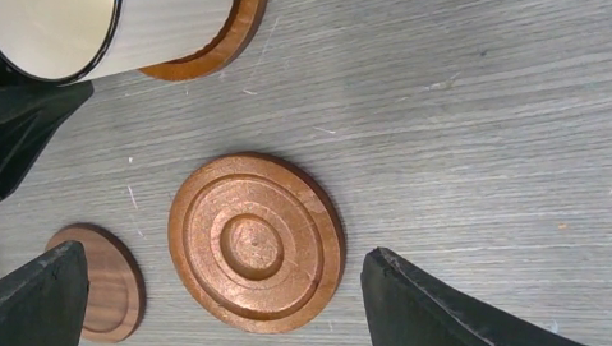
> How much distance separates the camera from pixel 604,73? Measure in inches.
About 10.0in.
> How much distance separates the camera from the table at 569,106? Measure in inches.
About 10.3in.
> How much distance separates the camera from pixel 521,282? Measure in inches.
About 11.2in.
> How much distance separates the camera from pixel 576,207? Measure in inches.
About 10.6in.
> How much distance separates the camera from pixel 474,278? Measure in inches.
About 11.5in.
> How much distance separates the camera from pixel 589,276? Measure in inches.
About 10.8in.
